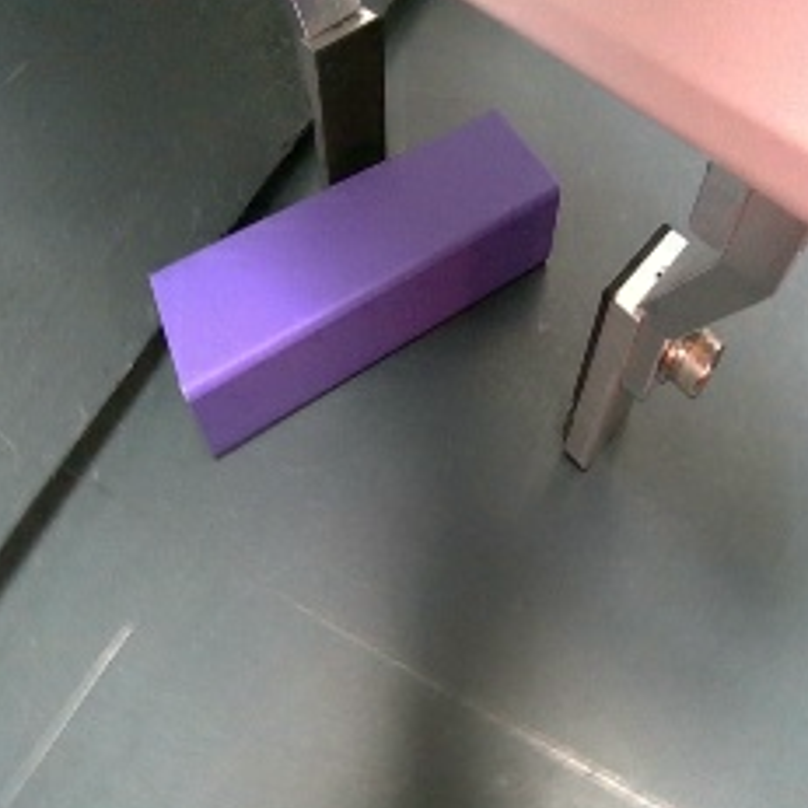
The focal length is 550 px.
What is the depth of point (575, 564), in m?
0.12
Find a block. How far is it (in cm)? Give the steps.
Position in the image: (260, 323)
Edges: (177, 371), (534, 157)
Apparent size = sqrt((534 - 177)^2 + (371 - 157)^2) = 416 px
Real size ≈ 9.8 cm
Depth = focal length * real size / apparent size = 550 * 9.8 / 416 = 13.0 cm
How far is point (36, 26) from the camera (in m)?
0.13
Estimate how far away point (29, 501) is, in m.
0.12
